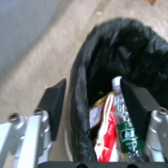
depth of the spot at (52, 75)
A) 26.1 cm B) 44.5 cm
Answer: B) 44.5 cm
How far is the spot at (62, 67) from me, looking through this camera?
A) 83.2 cm B) 46.9 cm
Answer: B) 46.9 cm
Assess if the spot at (11, 64) is at a larger distance from the camera than the spot at (49, 38).
A) Yes B) No
Answer: B) No
How far is the spot at (25, 63) from me, looking through this camera?
A) 29.3 cm B) 43.2 cm C) 19.9 cm D) 13.5 cm
Answer: B) 43.2 cm
what is distance of the spot at (58, 72) to the camera
A) 21.8 cm B) 10.4 cm C) 45.6 cm D) 95.6 cm
Answer: C) 45.6 cm
